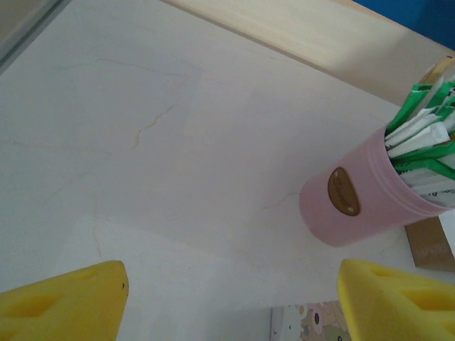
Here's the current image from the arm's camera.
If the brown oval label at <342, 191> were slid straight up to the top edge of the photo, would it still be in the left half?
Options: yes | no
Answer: no
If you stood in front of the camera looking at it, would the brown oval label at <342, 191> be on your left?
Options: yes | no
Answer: yes
